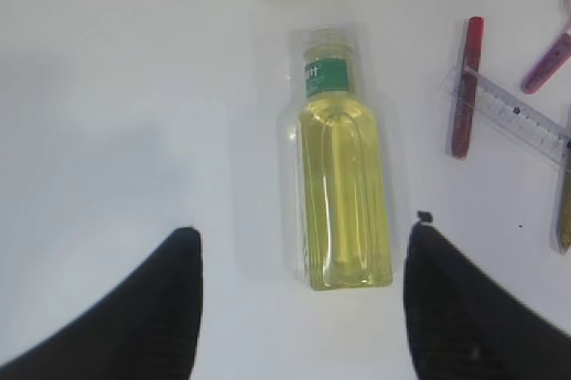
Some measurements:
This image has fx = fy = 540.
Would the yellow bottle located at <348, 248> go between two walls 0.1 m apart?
Yes.
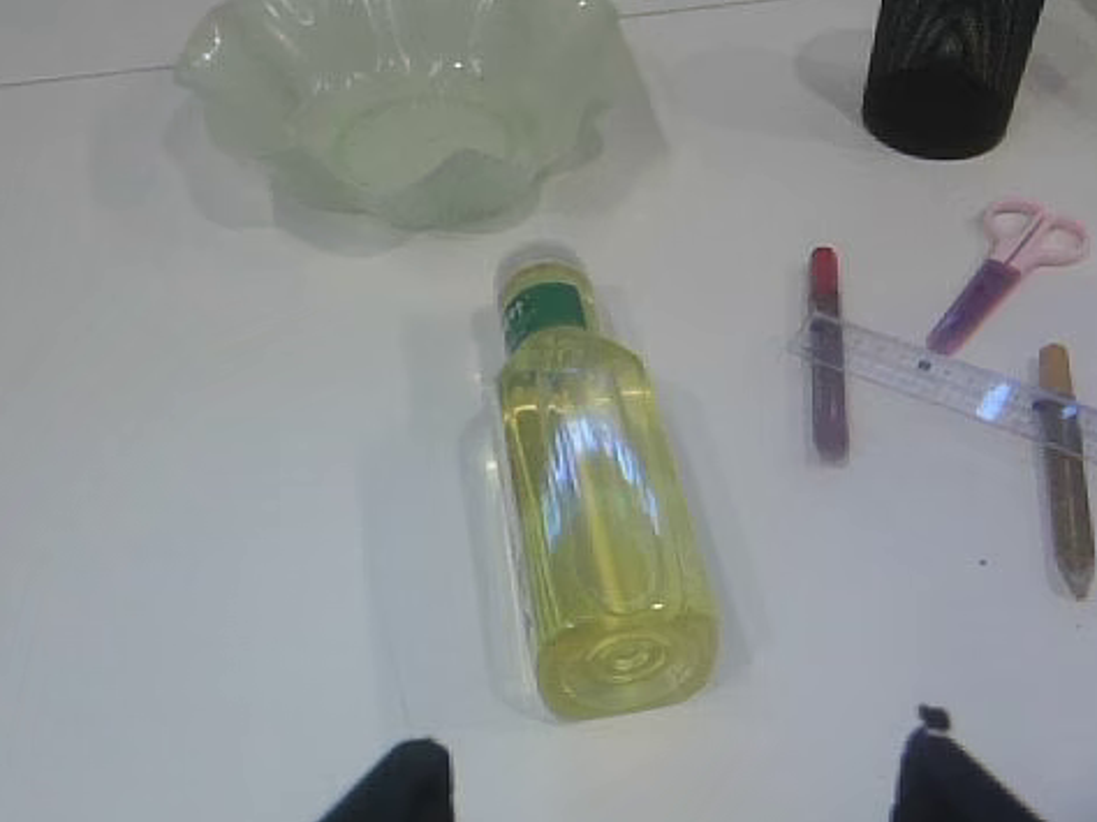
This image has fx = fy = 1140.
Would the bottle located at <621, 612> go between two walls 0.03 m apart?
No.
